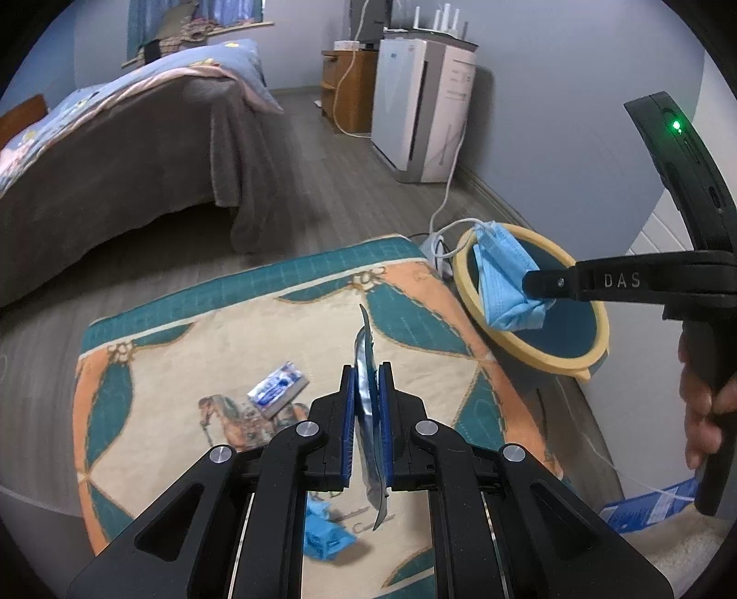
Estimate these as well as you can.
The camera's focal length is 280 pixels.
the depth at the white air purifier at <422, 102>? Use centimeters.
76.7 centimeters.

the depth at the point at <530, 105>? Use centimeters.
61.2 centimeters.

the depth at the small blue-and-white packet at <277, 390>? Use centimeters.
25.0 centimeters.

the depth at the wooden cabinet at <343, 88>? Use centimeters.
116.3 centimeters.

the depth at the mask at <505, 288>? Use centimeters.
19.0 centimeters.

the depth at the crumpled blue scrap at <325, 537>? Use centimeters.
14.9 centimeters.

